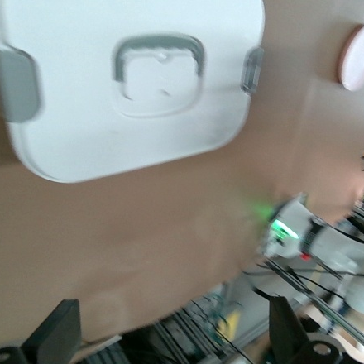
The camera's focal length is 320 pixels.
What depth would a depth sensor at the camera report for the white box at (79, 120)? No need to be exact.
It's 0.36 m away.
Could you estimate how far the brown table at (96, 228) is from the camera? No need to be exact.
Depth: 0.64 m.
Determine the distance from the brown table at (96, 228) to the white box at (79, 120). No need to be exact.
Close to 0.33 m.
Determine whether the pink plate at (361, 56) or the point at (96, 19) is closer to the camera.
The point at (96, 19) is in front.
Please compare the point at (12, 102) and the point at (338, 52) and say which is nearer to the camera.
It looks like the point at (12, 102) is nearer.
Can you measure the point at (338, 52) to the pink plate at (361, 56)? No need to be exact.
Around 0.12 m.
